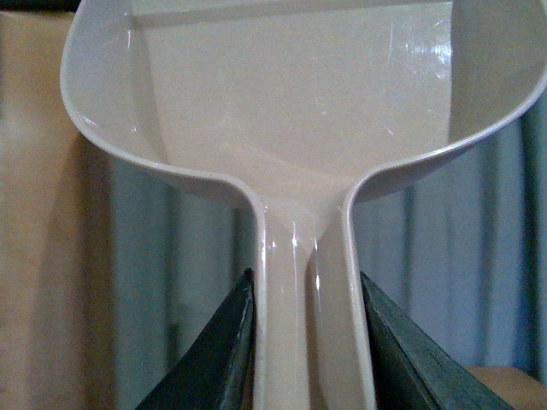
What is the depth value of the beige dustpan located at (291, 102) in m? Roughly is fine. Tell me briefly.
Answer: Approximately 0.19 m.
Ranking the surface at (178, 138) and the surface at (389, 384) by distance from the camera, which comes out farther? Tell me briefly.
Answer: The surface at (178, 138) is further away.
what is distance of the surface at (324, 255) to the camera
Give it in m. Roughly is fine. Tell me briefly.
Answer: Approximately 0.10 m.
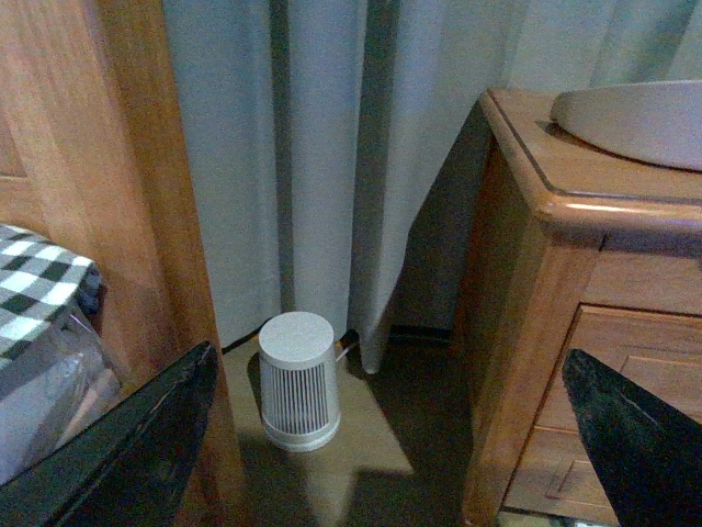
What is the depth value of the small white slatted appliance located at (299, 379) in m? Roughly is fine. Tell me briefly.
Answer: Approximately 0.67 m.
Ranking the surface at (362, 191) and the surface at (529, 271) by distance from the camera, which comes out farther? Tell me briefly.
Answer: The surface at (362, 191) is further away.
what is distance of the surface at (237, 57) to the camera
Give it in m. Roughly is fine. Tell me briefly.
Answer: Approximately 0.58 m.
